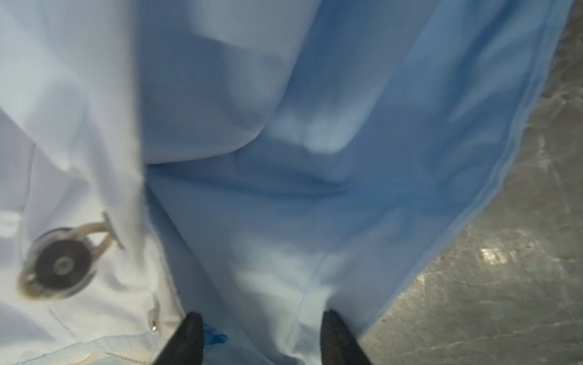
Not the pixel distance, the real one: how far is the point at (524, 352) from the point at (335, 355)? ~11 cm
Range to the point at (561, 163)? Estimated at 11 cm.
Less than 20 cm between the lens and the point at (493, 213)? yep
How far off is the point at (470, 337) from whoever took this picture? 14 cm or so.
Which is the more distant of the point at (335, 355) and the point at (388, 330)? The farther one is the point at (388, 330).
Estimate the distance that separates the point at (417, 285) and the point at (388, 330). Roughly 3 cm in a straight line.
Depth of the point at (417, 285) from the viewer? Depth: 14 cm.
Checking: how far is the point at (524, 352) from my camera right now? Estimated at 14 cm.
